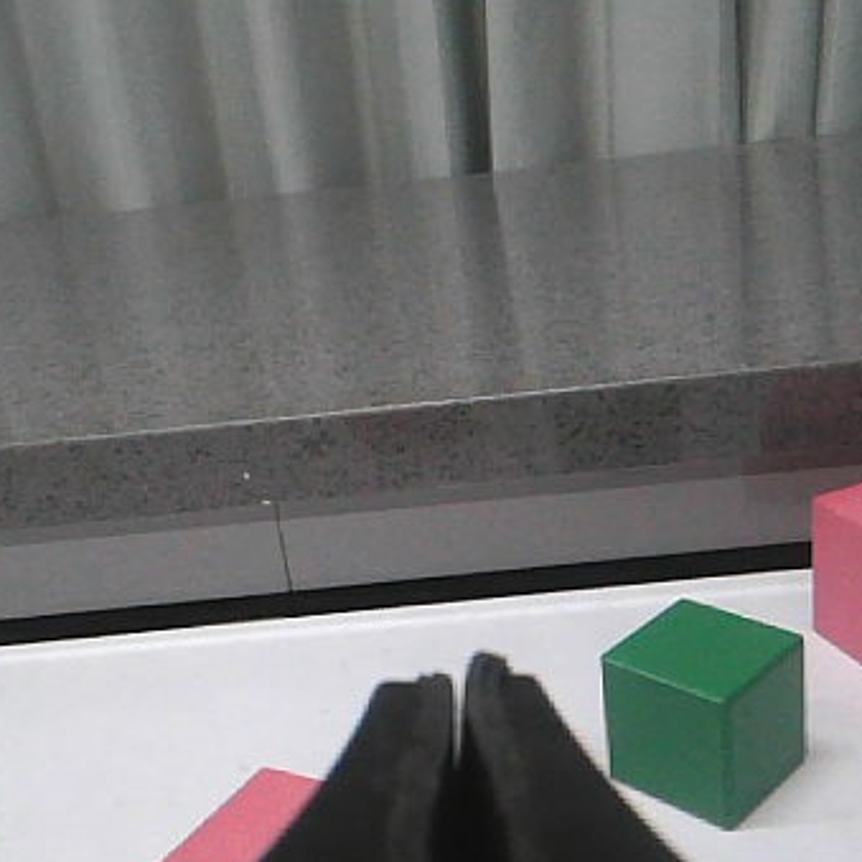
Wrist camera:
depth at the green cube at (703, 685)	39.2 centimeters.
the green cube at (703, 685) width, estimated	7.2 centimeters.
